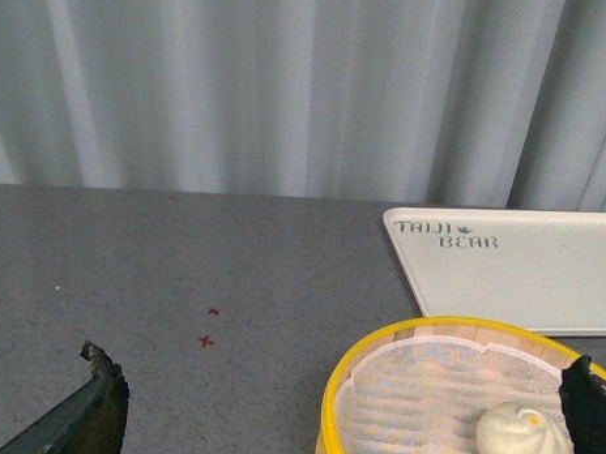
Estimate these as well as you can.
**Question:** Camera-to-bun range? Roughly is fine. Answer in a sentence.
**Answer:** Relative to the camera, the bun sits at a depth of 33 centimeters.

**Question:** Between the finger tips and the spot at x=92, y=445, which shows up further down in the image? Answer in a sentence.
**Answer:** The spot at x=92, y=445 is further down in the image.

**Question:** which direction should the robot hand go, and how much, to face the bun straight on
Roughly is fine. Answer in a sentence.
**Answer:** To face the bun head-on, the hand should translate 14 centimeters right and 19 centimeters down.

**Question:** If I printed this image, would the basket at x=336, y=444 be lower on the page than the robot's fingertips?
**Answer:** Yes.

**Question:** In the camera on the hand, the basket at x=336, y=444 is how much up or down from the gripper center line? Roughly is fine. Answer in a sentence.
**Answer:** In the gripper's frame, the basket's up/down displacement from the approach line is 16 centimeters down.

